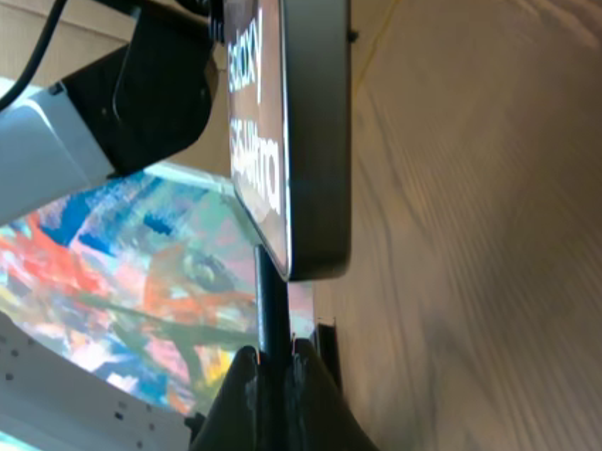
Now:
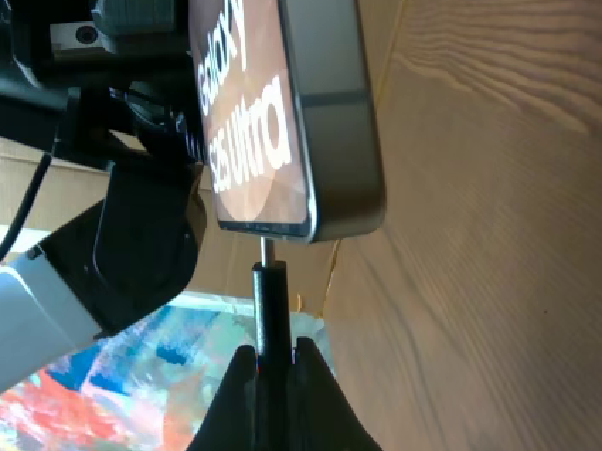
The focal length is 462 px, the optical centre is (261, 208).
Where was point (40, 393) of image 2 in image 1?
[31, 244]
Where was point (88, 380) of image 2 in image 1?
[77, 238]
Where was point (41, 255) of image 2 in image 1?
[63, 92]
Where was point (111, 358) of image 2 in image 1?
[100, 220]
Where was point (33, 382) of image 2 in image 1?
[24, 233]
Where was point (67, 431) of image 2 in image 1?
[54, 281]
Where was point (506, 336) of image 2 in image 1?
[474, 232]
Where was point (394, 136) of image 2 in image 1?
[408, 35]
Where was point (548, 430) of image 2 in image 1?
[492, 309]
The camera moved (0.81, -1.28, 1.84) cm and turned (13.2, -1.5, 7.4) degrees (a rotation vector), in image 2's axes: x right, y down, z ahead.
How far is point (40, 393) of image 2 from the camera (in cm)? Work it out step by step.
Match in image 1: (31, 244)
Lens distortion: small
Corrected for the turn = (31, 244) rotated by (-13.2, 1.5, -7.4) degrees = (48, 384)
Parallax in y = 384 − 393 = -9 px, too small to triangulate
Estimated depth ≈ 93.3 cm
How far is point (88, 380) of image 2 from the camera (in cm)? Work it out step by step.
Match in image 1: (77, 238)
Lens distortion: small
Corrected for the turn = (77, 238) rotated by (-13.2, 1.5, -7.4) degrees = (95, 371)
Parallax in y = 371 − 380 = -9 px, too small to triangulate
Estimated depth ≈ 92.0 cm
